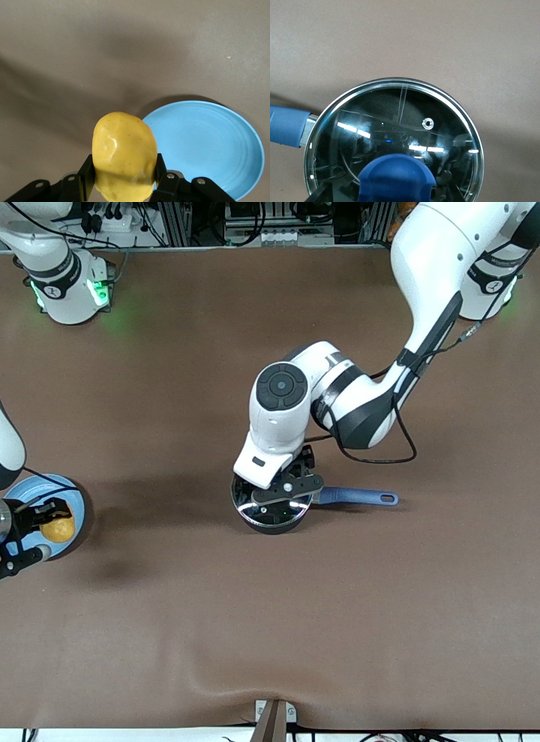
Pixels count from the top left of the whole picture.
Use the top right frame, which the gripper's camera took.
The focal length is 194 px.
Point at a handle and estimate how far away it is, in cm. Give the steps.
Location: (273, 124)
Edges: (272, 141), (279, 106)
Size in pixels = √((279 − 272)² + (141 − 106)²) = 36 px
Physical size ≈ 3.3 cm
Depth = focal length × physical size ÷ size in pixels = 194 × 3.3 ÷ 36 = 17.8 cm
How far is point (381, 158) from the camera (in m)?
0.14
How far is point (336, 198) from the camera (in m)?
0.18
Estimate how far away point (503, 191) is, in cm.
28.5
